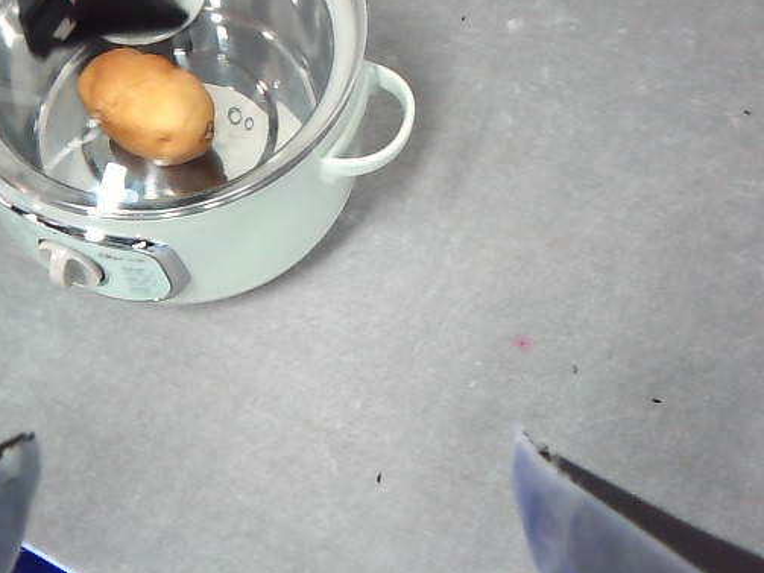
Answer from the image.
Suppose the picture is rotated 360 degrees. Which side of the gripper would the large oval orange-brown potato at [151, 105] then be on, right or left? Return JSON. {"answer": "left"}
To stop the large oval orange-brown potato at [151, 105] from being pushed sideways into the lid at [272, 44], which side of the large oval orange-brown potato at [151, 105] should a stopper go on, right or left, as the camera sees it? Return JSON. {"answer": "right"}
